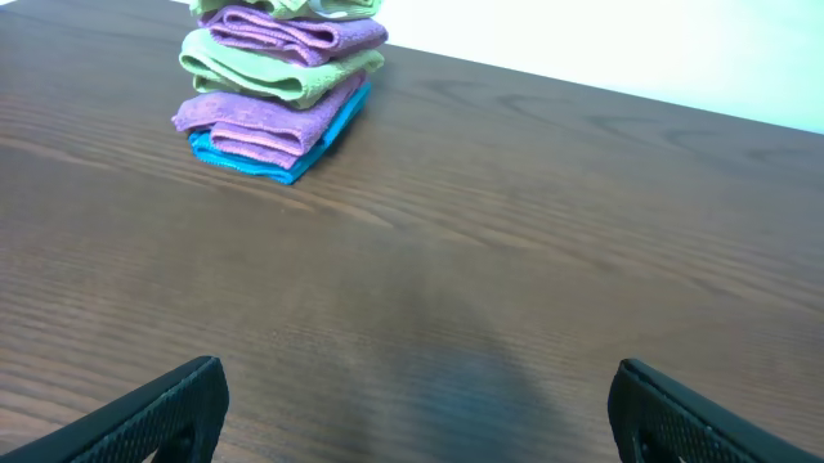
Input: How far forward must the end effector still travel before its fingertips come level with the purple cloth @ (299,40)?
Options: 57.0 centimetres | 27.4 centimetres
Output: 27.4 centimetres
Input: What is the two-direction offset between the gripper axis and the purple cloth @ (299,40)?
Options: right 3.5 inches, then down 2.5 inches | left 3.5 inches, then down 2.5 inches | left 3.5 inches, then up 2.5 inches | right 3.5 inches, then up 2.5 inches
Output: left 3.5 inches, then up 2.5 inches
